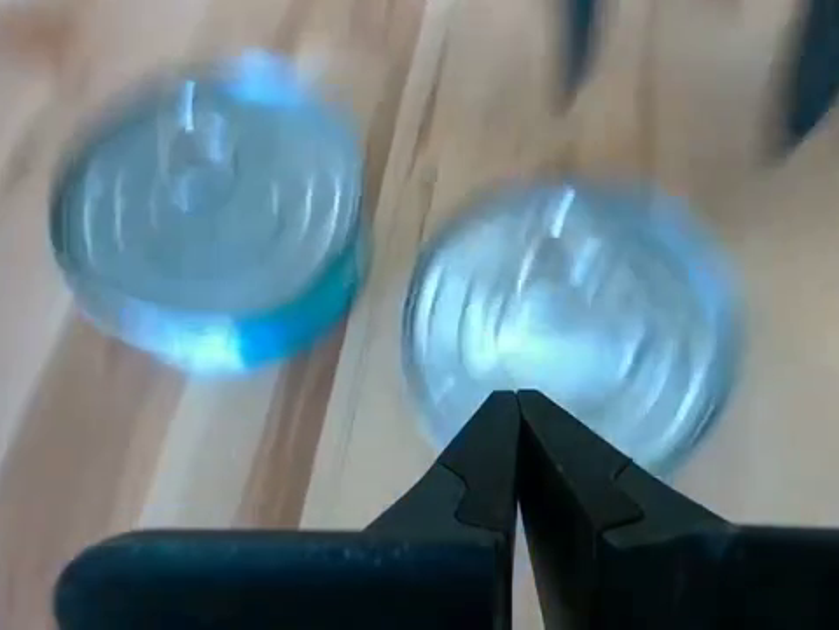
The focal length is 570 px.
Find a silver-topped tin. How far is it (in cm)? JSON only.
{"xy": [210, 245], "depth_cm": 15.2}
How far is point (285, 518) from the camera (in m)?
0.16
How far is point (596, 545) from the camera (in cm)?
6.0
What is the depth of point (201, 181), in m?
0.16
